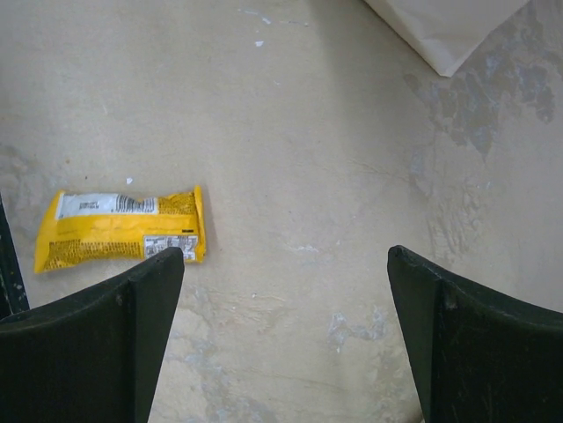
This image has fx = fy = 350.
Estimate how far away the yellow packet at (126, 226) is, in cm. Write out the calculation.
Real size ≈ 12.4 cm
Edge pixels: (39, 232), (203, 221)
Size in pixels = √((203 - 39)² + (232 - 221)²) = 164 px
Depth = focal length · real size / size in pixels = 350 · 12.4 / 164 = 26.5 cm
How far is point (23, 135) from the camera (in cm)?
27.4
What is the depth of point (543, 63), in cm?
35.9
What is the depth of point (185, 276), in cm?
29.6
